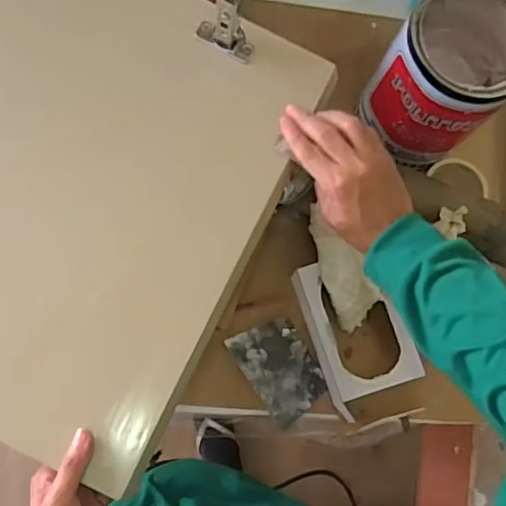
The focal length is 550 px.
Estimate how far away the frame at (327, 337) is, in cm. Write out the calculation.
Edges: (315, 263), (369, 423)
Real size ~ 22.9 cm
Size in pixels = sqrt((369 - 315)**2 + (423 - 263)**2) = 169 px
Distance = focal length * real size / size in pixels = 550 * 22.9 / 169 = 74.5 cm
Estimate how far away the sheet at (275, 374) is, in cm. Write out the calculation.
Edges: (251, 328), (307, 412)
Real size ~ 13.8 cm
Size in pixels = sqrt((307 - 251)**2 + (412 - 328)**2) = 101 px
Distance = focal length * real size / size in pixels = 550 * 13.8 / 101 = 75.1 cm
